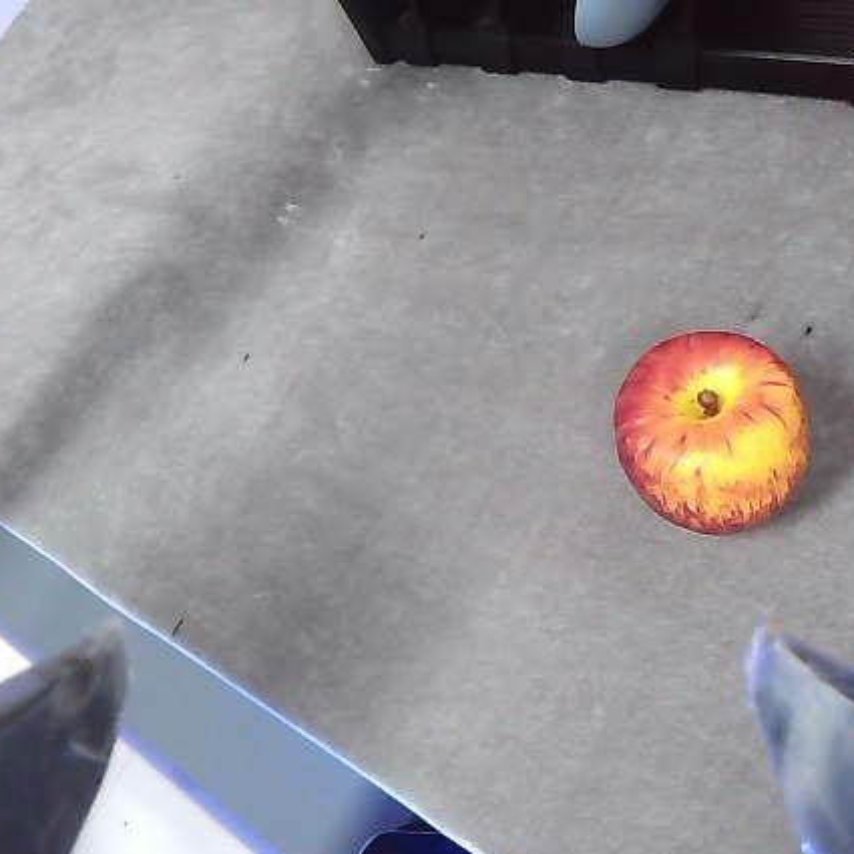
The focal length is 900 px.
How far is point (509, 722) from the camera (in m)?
0.37
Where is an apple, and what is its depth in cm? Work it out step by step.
Position in the image: (714, 429)
Edge pixels: (711, 332), (711, 533)
Span in pixels = 533 - 332 = 201 px
Real span ~ 7.5 cm
Depth = focal length * real span / span in pixels = 900 * 7.5 / 201 = 33.6 cm
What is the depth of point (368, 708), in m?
0.40
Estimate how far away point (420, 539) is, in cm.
42.2
